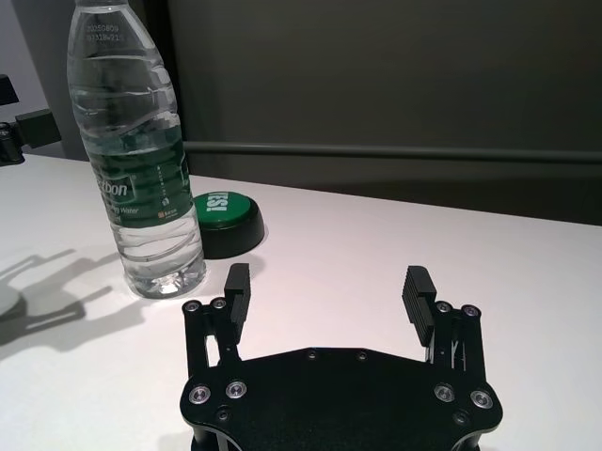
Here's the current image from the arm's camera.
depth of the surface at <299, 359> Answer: Around 11.1 cm.
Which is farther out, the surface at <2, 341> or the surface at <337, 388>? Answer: The surface at <2, 341> sits farther back.
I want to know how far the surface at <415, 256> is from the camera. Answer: It's roughly 34.3 cm from the lens.
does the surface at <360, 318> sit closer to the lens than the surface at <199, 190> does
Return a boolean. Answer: true
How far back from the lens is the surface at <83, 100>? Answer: It's roughly 21.7 cm from the lens.
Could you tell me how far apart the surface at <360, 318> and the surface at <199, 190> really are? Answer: I get 28.2 cm.
